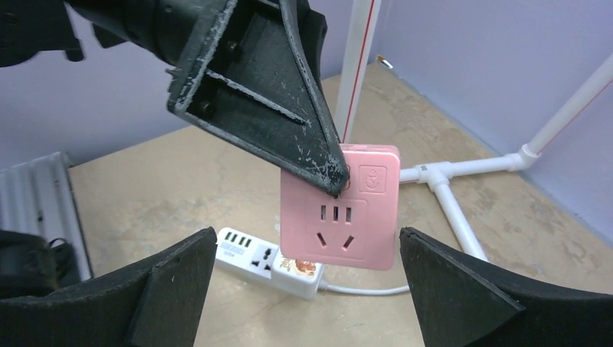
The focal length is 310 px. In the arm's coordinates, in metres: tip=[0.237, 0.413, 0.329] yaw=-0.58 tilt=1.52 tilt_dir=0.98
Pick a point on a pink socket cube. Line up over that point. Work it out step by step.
Pink socket cube: pixel (337, 230)
Spot straight below the gripper: (306, 247)
Error right in the picture ≈ 0.014 m
Error up in the picture ≈ 0.004 m
Picture right, in the arm's axes = (cos(yaw), sin(yaw)) = (cos(-0.58), sin(-0.58)) = (0.836, -0.548)
Picture up, in the arm's axes = (-sin(yaw), cos(yaw)) = (0.548, 0.836)
Move = error right × picture right + error up × picture up = 0.014 × (0.836, -0.548) + 0.004 × (0.548, 0.836) = (0.014, -0.004) m
Goal = tip + move = (0.237, 0.413) + (0.014, -0.004) = (0.251, 0.409) m
Distance to move = √(0.014² + (-0.004)²) = 0.015 m
Already lined up (within 0.02 m)? 0.015 < 0.02, so yes
